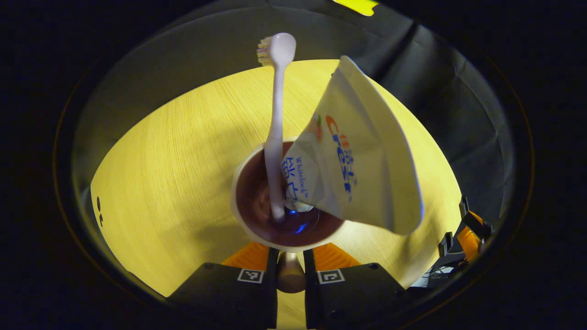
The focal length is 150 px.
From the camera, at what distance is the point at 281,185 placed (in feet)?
0.345

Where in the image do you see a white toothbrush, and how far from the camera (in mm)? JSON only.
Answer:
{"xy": [275, 137], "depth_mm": 97}

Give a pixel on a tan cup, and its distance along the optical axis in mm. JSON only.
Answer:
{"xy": [242, 181], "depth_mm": 96}

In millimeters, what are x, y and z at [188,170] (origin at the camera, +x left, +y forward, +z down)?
(168, 195, 3)

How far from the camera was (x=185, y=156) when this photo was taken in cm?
20.3

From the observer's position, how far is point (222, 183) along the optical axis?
0.191 metres

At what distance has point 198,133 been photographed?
0.733ft

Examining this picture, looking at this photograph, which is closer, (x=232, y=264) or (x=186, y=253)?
(x=232, y=264)

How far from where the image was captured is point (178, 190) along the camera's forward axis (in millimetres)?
178

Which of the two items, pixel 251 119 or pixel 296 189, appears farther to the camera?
pixel 251 119

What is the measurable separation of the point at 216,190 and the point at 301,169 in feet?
0.518

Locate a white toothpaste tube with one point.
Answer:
(362, 156)

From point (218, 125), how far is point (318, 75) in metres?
0.299

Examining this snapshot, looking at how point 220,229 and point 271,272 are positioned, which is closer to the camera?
point 271,272

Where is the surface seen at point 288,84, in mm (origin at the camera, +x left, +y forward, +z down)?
(10, 289, -223)

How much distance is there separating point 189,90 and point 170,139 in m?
0.156

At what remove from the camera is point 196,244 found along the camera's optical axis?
152 mm

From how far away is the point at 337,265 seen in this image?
0.068 m

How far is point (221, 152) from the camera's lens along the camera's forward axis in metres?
0.213

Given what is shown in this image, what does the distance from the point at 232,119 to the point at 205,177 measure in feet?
0.418
